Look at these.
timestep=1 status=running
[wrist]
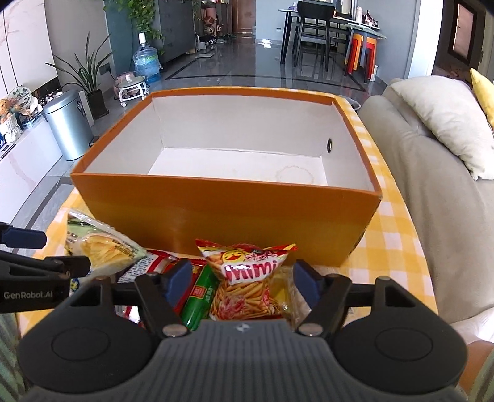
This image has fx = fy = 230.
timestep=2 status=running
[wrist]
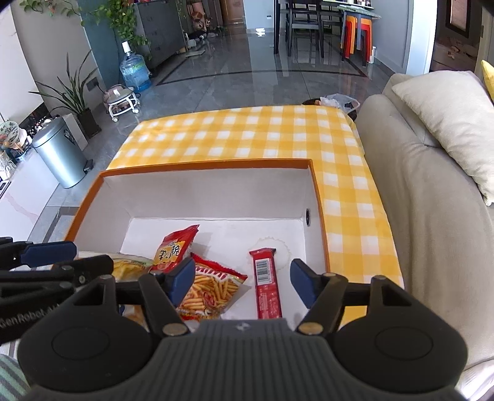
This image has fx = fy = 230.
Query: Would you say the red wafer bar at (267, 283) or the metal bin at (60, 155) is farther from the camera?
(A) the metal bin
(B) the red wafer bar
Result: (A) the metal bin
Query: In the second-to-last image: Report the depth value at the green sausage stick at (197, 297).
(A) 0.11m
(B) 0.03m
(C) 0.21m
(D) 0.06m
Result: (C) 0.21m
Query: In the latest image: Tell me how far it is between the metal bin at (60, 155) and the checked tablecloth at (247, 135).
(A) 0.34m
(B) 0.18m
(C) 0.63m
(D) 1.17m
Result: (D) 1.17m
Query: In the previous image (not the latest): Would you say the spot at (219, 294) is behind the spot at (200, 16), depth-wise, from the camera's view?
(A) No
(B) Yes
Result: (A) No
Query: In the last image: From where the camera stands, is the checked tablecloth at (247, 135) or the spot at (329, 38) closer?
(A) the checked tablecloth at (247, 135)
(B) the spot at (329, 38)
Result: (A) the checked tablecloth at (247, 135)
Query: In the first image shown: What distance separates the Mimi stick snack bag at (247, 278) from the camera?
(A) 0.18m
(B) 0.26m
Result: (A) 0.18m
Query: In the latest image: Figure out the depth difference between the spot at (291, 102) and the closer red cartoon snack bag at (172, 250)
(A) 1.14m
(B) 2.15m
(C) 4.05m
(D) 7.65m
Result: (A) 1.14m
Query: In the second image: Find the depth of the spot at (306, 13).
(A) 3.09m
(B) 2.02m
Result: (B) 2.02m
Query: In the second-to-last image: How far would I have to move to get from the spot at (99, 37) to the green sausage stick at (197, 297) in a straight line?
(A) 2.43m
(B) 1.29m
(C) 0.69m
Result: (A) 2.43m
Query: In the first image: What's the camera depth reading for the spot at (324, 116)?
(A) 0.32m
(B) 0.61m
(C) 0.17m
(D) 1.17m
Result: (A) 0.32m
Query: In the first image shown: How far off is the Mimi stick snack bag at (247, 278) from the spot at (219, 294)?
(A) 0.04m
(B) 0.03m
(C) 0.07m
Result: (A) 0.04m
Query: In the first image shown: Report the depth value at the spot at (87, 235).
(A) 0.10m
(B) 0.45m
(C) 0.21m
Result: (C) 0.21m
